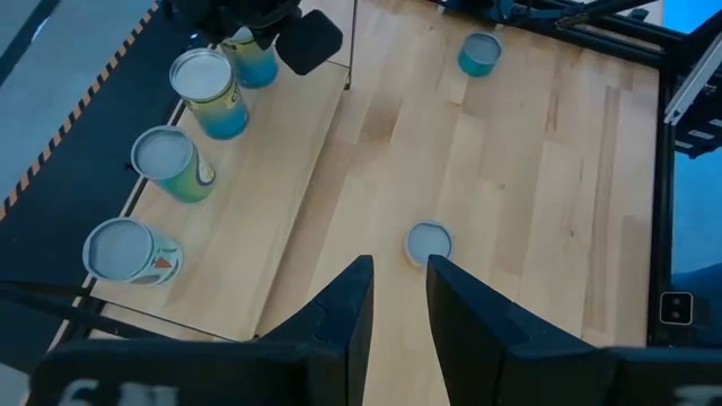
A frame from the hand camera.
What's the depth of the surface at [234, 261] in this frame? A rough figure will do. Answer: 45 centimeters
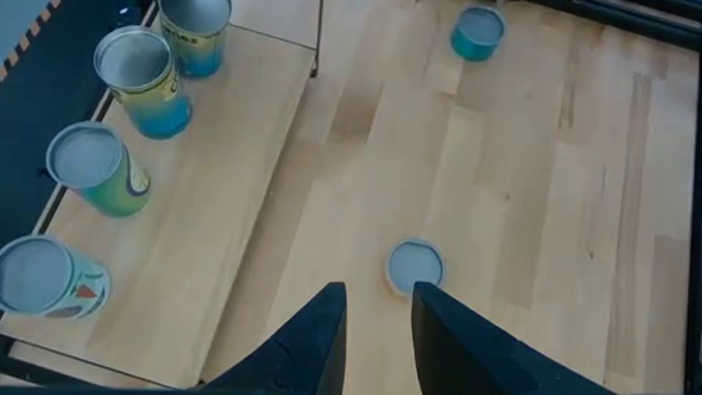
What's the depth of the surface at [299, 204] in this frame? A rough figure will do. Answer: 53 centimeters
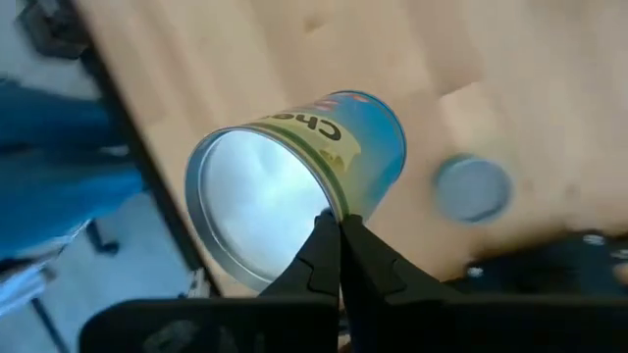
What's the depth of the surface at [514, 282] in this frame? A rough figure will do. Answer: 31 centimeters
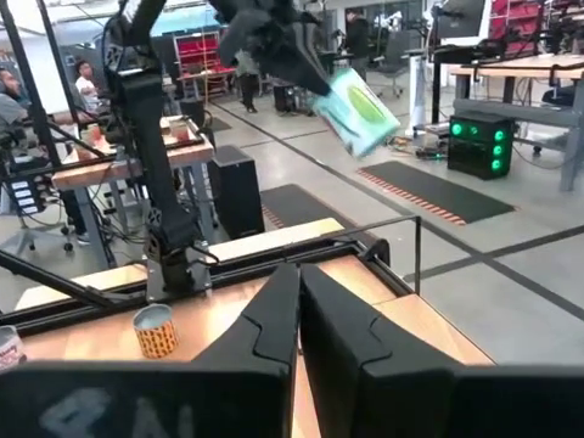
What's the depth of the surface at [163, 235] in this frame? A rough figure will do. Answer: 70 centimeters
